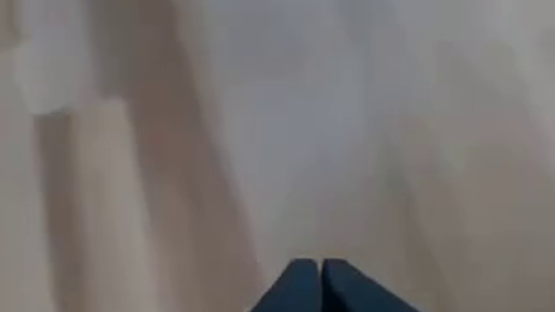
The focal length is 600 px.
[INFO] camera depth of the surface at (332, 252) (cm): 25
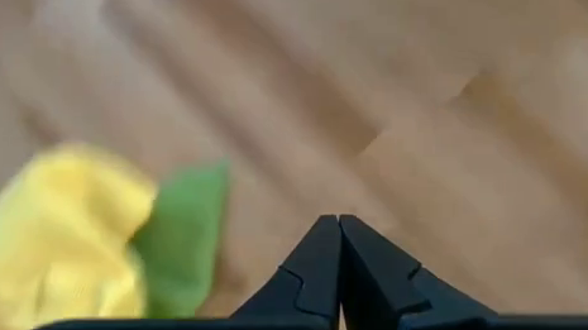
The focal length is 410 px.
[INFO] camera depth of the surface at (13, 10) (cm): 34
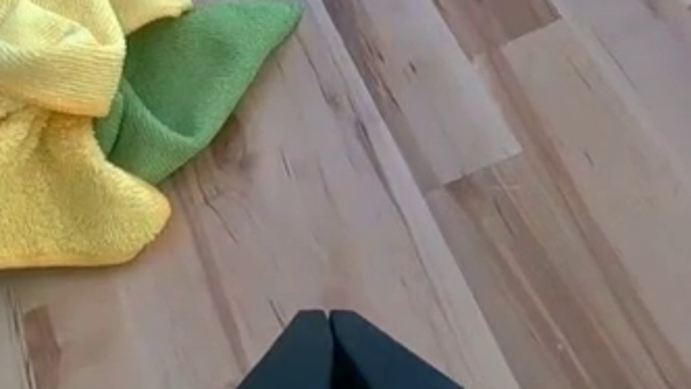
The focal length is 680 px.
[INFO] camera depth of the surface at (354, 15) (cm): 32
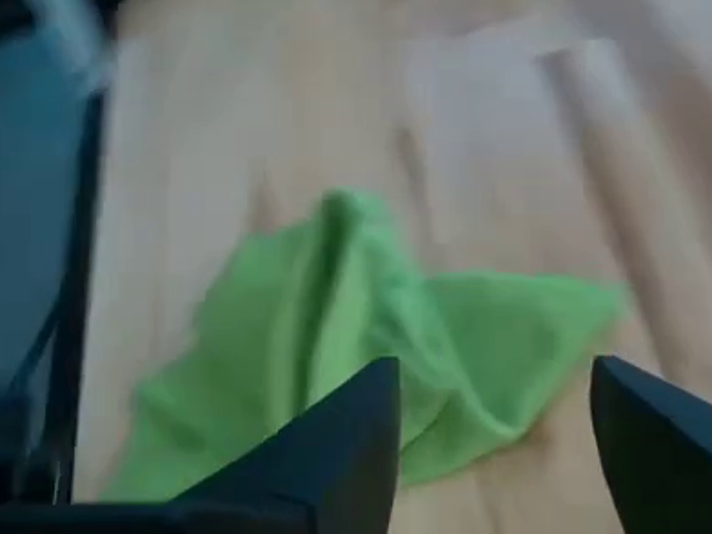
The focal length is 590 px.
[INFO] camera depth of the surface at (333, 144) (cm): 39
